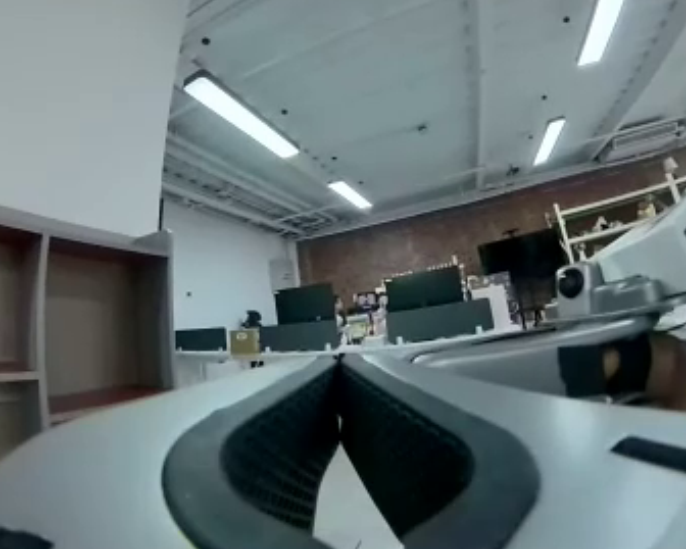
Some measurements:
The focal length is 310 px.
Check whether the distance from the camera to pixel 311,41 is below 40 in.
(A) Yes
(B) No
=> B
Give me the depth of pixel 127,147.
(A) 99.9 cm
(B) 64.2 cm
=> B
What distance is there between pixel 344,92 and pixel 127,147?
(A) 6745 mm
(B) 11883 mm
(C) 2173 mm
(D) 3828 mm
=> C
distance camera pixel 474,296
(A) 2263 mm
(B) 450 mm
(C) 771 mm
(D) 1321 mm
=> A
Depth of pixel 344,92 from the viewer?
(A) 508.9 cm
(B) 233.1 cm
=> B
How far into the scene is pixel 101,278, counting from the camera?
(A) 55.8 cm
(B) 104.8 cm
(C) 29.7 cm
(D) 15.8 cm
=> A
